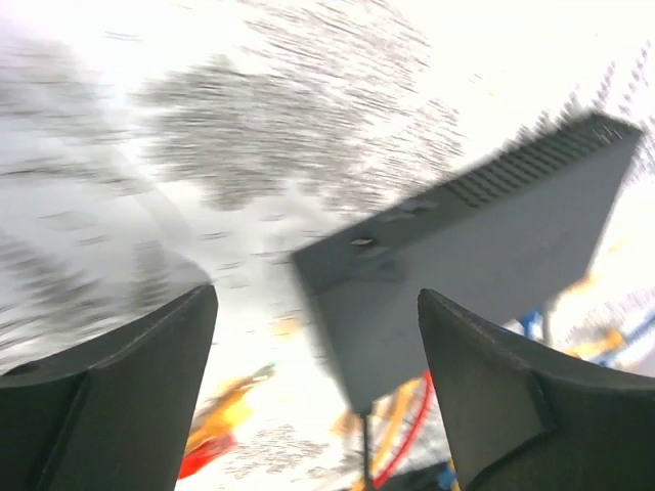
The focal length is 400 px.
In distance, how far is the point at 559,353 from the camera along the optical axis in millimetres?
87

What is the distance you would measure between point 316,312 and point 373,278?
24 mm

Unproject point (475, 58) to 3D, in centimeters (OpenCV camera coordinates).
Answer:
(5.5, -6.7, 13.9)

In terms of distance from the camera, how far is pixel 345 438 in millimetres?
286

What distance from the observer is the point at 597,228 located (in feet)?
0.648

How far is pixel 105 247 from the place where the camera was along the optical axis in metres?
0.124

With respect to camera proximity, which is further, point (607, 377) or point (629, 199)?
point (629, 199)

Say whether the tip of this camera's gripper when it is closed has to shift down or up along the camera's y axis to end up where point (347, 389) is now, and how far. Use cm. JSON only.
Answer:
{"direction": "down", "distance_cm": 4.7}

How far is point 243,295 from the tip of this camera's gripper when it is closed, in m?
0.031

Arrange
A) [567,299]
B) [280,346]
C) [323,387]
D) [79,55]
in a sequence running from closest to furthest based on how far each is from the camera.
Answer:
[79,55] → [280,346] → [323,387] → [567,299]

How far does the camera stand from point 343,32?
0.115 meters

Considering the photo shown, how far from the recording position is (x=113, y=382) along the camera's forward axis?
0.257ft

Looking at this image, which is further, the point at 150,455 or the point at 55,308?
the point at 55,308

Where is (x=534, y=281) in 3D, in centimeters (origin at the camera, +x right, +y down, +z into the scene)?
(11.0, 1.7, 20.3)

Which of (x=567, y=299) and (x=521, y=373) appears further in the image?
(x=567, y=299)

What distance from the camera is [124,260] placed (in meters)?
0.129

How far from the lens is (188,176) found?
0.121m

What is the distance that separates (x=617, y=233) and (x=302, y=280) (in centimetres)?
25.0

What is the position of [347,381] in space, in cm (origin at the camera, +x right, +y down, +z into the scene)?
(1.3, 5.9, 18.1)

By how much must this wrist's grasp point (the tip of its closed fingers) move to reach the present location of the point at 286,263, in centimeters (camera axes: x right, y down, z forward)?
(-1.2, -1.2, 1.0)

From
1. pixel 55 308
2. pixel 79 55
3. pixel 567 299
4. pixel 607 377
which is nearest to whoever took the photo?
pixel 607 377

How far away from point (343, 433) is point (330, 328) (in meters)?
0.160

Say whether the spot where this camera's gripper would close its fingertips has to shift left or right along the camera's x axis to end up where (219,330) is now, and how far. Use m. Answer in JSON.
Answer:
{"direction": "left", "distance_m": 0.040}

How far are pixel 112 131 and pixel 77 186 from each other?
1.9 centimetres

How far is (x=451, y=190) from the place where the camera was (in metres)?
0.163

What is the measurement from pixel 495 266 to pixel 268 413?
0.143 meters

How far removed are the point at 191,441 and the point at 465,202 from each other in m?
0.168
